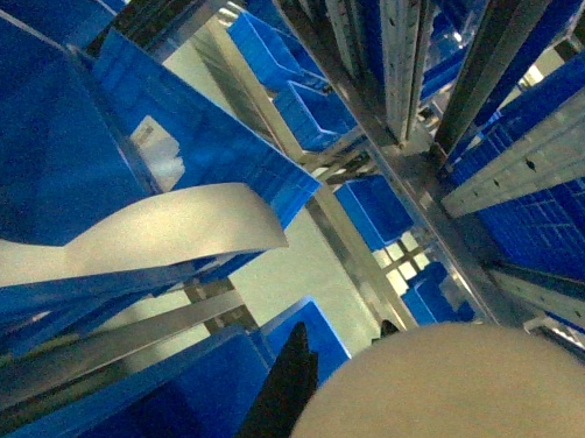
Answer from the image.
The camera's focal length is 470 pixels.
So how far away from us is point column 425, row 339 in this picture? Answer in mm.
About 86 millimetres
Tell me if point column 56, row 325 is beyond 900 millimetres from the camera. (Y/N)
N
Looking at this photo, would you say point column 430, row 371 is nearer to the camera than point column 27, row 260? (Y/N)
Y
Is point column 406, row 417 or is point column 84, row 89 the farther one from the camera?
Point column 84, row 89
At what distance from the camera does point column 29, row 209 appear? Answer in mm.
About 618 millimetres
what is distance between point column 406, row 417 and point column 56, row 325
Answer in mm.
About 400 millimetres
